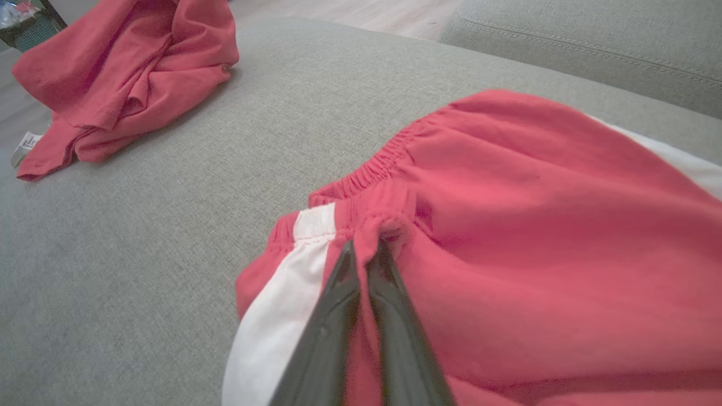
1. If you measured straight from point (564, 84) to point (79, 267) with a ruler, what would you get (millimeters)?
360
2. Is it point (167, 109) or point (474, 38) that's farther from the camera?
point (474, 38)
3. I'm trying to figure out if point (564, 84) or point (124, 232) is closer to the camera. Which?
point (124, 232)
4. Estimate how far from the lens point (79, 267) is. Answer in millimeters.
163
